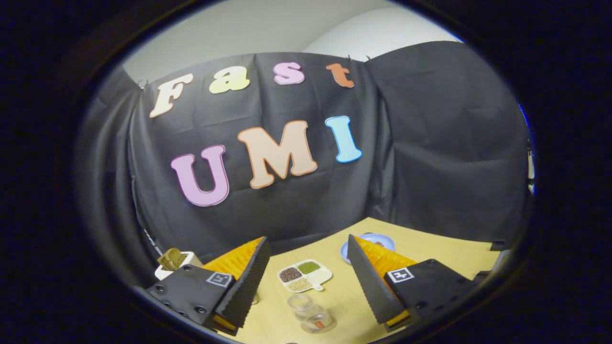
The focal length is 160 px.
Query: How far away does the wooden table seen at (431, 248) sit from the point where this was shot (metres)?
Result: approx. 0.365 metres
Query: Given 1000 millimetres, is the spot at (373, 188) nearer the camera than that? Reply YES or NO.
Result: YES
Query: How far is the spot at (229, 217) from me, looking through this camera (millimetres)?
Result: approx. 618 millimetres
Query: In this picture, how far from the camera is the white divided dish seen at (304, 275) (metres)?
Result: approx. 0.386 metres
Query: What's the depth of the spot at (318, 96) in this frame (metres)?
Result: approx. 0.728 metres
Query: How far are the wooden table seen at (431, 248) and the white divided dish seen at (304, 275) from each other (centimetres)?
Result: approx. 43.6 centimetres
